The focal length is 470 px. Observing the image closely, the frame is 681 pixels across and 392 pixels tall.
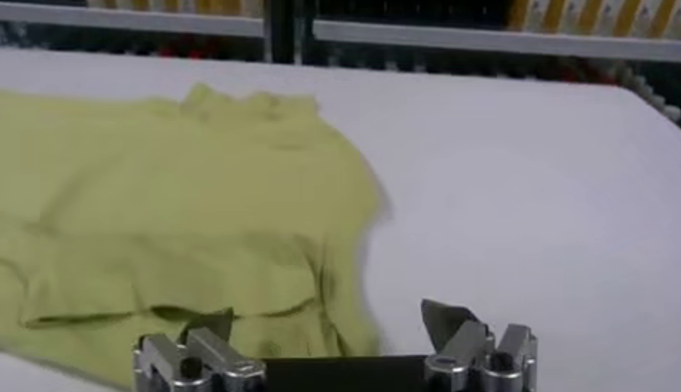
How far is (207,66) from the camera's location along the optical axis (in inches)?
23.54

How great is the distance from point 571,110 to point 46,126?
0.55m

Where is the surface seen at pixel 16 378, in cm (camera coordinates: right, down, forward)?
(-16.3, 9.1, 22.5)

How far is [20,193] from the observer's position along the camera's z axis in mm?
354

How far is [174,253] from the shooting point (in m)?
0.31

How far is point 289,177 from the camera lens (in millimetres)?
393

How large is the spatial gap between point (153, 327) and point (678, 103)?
1.37 metres

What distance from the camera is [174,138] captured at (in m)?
0.44

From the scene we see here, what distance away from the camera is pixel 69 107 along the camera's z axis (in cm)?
47.9

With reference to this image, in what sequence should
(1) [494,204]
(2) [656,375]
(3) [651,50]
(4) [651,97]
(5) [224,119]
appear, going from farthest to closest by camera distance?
(4) [651,97] > (3) [651,50] > (5) [224,119] > (1) [494,204] > (2) [656,375]

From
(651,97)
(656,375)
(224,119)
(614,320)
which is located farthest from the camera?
(651,97)

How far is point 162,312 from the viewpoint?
0.27 meters

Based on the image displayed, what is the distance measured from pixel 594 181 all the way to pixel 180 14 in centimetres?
96.0

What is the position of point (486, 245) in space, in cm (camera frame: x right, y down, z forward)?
(10.2, 3.5, 33.7)

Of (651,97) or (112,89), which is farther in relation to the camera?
(651,97)

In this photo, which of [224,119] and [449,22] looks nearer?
[224,119]

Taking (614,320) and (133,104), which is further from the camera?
(133,104)

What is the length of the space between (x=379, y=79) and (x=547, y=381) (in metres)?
0.42

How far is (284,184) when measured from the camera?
1.262 ft

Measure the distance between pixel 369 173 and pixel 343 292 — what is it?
0.14 meters

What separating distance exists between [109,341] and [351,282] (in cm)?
14.3

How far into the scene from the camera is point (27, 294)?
0.883ft

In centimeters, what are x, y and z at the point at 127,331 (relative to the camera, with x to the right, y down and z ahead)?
(-11.7, 7.5, 25.2)
